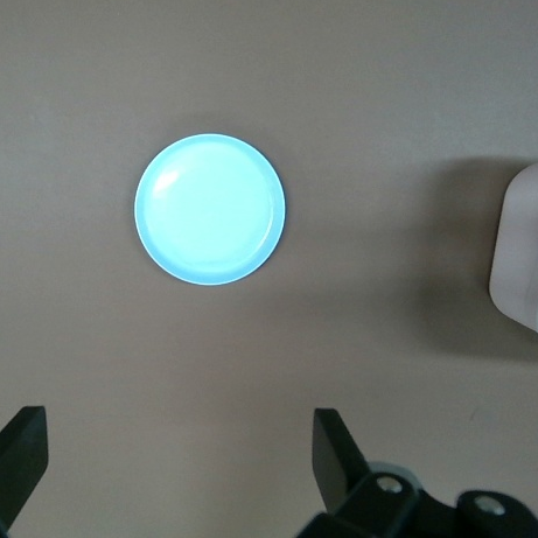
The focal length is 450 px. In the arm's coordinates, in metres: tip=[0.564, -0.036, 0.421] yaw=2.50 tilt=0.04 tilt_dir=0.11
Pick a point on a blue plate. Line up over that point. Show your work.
Blue plate: at (210, 196)
Going straight down, the gripper lands at: (208, 275)
Offset right in the image ≈ 0.004 m
Offset up in the image ≈ 0.099 m
Image right, in the arm's axes = (cos(yaw), sin(yaw)) = (cos(2.50), sin(2.50)) = (-0.801, 0.598)
Image up, in the arm's axes = (-sin(yaw), cos(yaw)) = (-0.598, -0.801)
Move = offset right × image right + offset up × image up = 0.004 × (-0.801, 0.598) + 0.099 × (-0.598, -0.801) = (-0.062, -0.077) m
New position = tip + move = (0.564, -0.036) + (-0.062, -0.077) = (0.502, -0.113) m
Length of the move = √((-0.062)² + (-0.077)²) = 0.099 m
Lined up before the move (within 0.02 m)? 0.099 ≥ 0.02, so no
